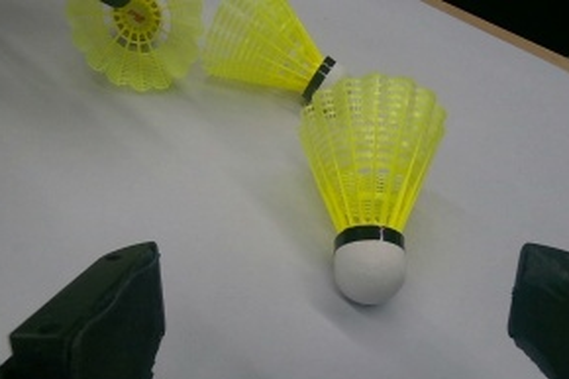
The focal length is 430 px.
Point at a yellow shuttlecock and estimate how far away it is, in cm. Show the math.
Position in the image: (134, 34)
Endpoints: (77, 46), (197, 46)
Span in the image = 197 − 77 = 120 px
True span ≈ 5.9 cm
Distance = focal length × true span ÷ span in the image = 430 × 5.9 ÷ 120 = 21.1 cm
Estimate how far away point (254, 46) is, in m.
0.234
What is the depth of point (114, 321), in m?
0.072
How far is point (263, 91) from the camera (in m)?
0.253
